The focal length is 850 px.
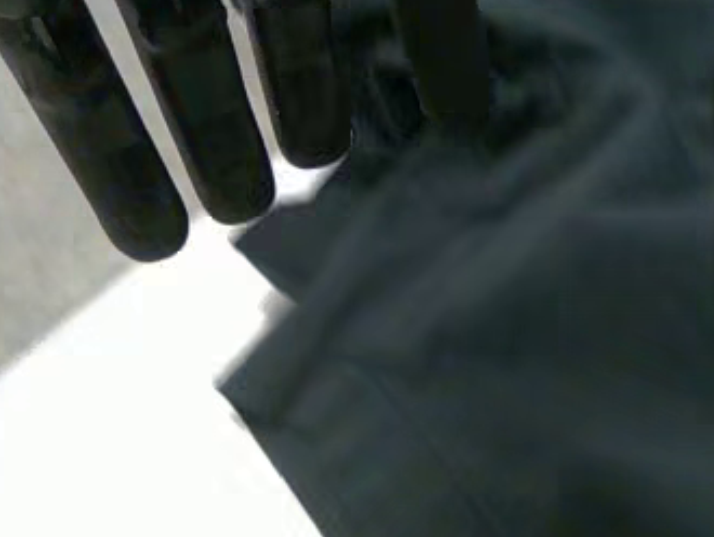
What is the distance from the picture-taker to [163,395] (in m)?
0.449

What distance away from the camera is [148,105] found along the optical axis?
0.699 metres

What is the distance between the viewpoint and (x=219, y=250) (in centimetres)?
61.0

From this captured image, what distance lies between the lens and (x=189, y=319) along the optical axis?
20.66 inches

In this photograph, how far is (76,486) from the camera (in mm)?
416

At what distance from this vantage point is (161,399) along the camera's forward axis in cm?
44.5

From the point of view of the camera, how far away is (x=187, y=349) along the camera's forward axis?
1.581 ft

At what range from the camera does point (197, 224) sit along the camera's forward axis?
2.324 feet

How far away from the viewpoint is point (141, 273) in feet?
2.249
